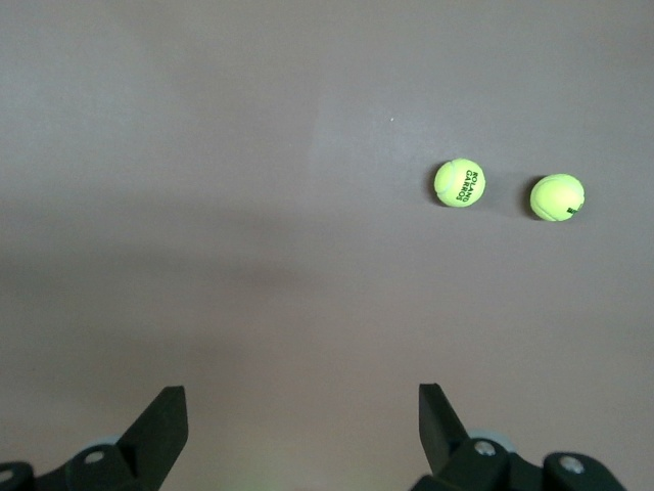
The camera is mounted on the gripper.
| the tennis ball near (460, 183) width estimate | 6.8 cm. |
